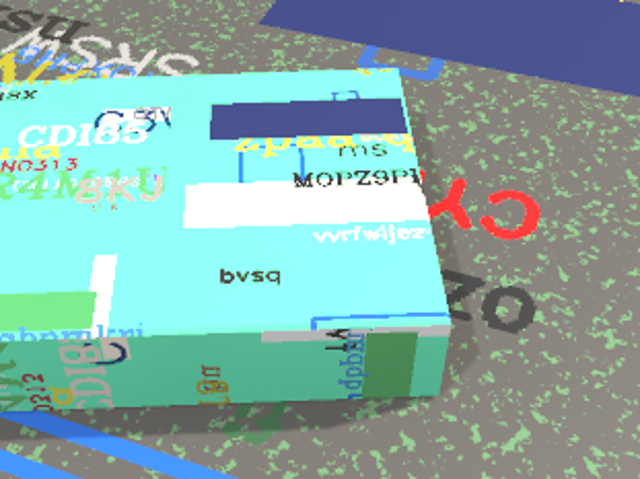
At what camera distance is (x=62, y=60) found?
0.24m

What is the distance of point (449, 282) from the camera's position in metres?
0.18

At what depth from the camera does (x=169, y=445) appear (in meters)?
0.15

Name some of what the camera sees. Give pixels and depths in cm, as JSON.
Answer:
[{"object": "box", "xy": [7, 253], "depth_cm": 15.7}]

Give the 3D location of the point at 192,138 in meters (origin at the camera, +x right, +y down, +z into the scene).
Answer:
(-0.026, -0.020, 0.181)

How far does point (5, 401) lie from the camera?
0.509 ft

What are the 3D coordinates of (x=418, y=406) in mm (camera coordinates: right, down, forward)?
(17, 30, 160)

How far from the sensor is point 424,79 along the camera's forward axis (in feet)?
0.76

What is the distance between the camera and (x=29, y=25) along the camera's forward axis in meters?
0.25

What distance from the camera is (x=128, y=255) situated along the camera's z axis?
0.16m

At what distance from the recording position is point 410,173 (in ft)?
0.57
